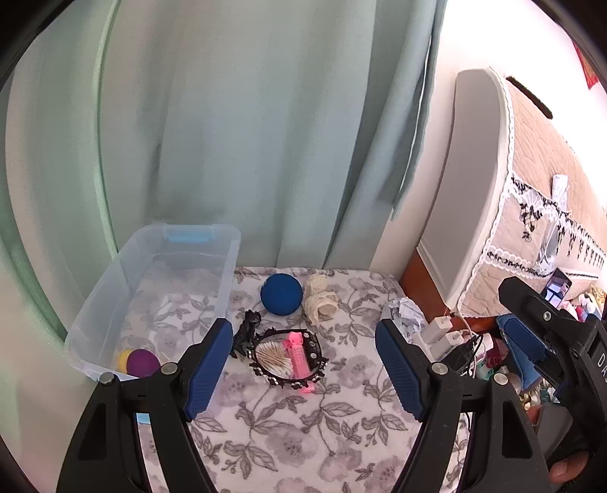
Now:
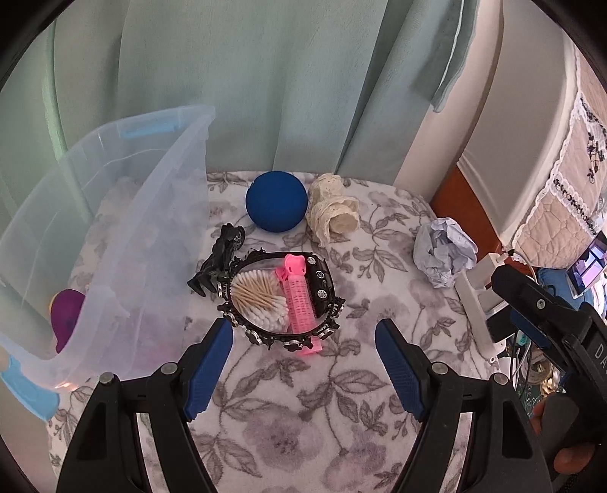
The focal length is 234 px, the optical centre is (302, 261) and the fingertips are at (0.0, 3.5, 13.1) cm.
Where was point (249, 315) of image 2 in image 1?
[268, 368]
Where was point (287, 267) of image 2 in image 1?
[291, 340]
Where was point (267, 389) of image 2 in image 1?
[280, 414]
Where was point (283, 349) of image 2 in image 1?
[290, 388]
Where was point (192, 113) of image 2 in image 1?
[222, 232]
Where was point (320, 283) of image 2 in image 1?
[312, 349]
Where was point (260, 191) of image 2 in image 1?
[270, 288]
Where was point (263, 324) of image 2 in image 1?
[277, 374]
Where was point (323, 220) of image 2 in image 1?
[313, 309]
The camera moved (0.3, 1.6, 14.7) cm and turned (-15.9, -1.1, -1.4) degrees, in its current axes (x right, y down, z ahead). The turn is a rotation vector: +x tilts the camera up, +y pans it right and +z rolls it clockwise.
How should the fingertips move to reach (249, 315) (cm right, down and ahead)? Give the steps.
In image 1: (268, 368)
Lens distortion: small
Without the rotation = (268, 368) rotated by (15.9, 1.1, 1.4) degrees = (273, 296)
Disparity in x = 273 - 249 = 24 px
Pixels from centre = 273 - 302 = -29 px
Depth = (focal length × move right - pixels from centre × move ahead) / disparity = (234 × 0.3 - (-29) × 14.7) / 24 = (70.2 - (-426.3)) / 24 = 496.5 / 24 = 20.7 cm
Right of the camera ≈ -4.9 cm
Down from the camera ≈ 5.0 cm
Offset = (right, down, depth) - fingertips = (-4.9, 5.0, 20.7) - (0.0, 3.5, 13.1) = (-4.9, 1.5, 7.6) cm
Would the fingertips close on that exact spot? no
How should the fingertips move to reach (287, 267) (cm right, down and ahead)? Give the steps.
In image 1: (291, 340)
Lens distortion: small
Without the rotation = (291, 340) rotated by (15.9, 1.1, 1.4) degrees = (295, 272)
Disparity in x = 295 - 287 = 8 px, too small to triangulate
Estimated depth ≈ 24.3 cm
Right of the camera = (x - centre x) × depth / focal length = (287 - 302) × 24.3 / 234 = -1.6 cm
Down from the camera = (y - centre y) × depth / focal length = (267 - 261) × 24.3 / 234 = 0.6 cm
Offset = (right, down, depth) - fingertips = (-1.6, 0.6, 24.3) - (0.0, 3.5, 13.1) = (-1.6, -2.9, 11.2) cm
Would the fingertips close on that exact spot? no
